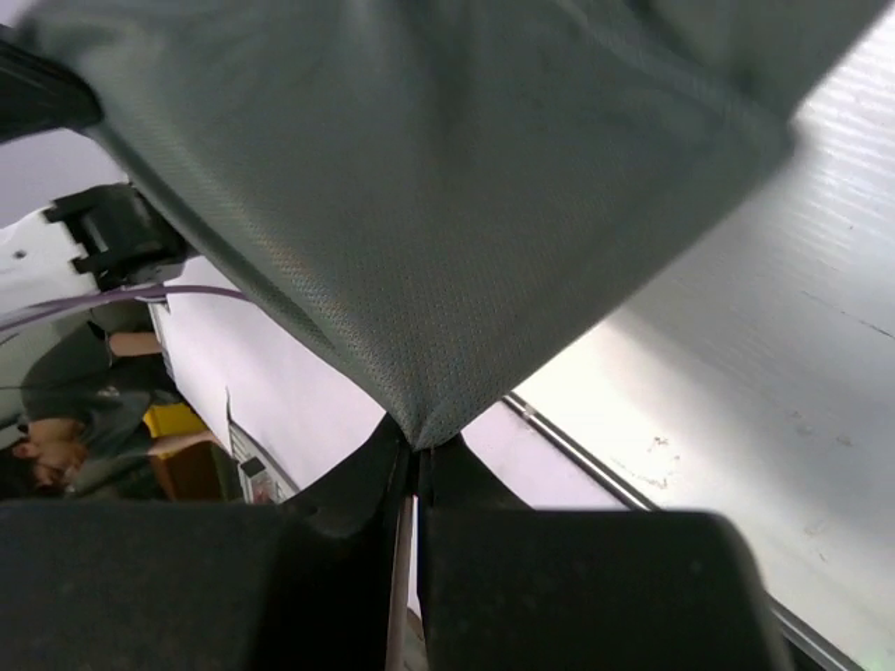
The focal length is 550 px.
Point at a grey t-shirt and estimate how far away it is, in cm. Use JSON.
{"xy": [79, 383], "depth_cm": 161.1}
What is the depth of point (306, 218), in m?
0.14
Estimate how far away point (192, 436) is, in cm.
193.1
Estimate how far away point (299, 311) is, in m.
0.13
